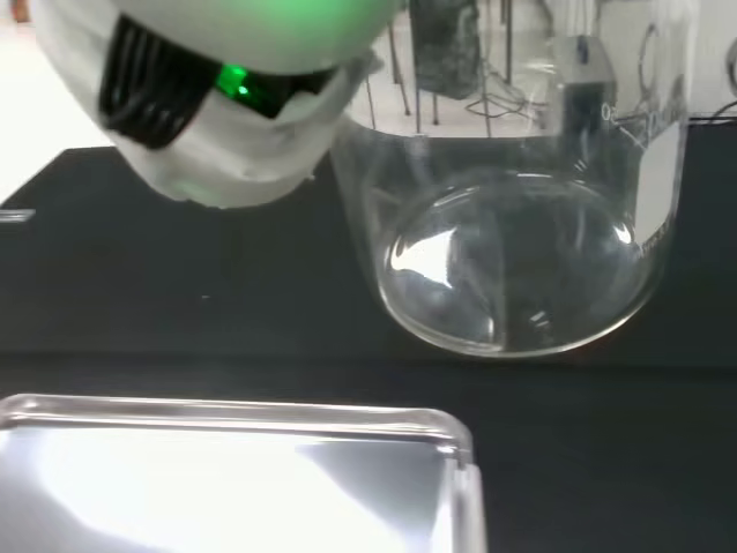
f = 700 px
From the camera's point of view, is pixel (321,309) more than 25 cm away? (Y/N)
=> Y
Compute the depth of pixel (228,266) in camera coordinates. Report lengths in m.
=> It's 0.494 m away.
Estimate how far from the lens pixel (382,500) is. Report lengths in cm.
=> I'd say 31.4 cm.
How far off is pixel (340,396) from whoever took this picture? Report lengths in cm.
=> The camera is 37.5 cm from pixel (340,396).
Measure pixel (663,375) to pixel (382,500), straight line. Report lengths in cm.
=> Just about 16.5 cm.
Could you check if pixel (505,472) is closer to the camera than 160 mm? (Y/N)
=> N
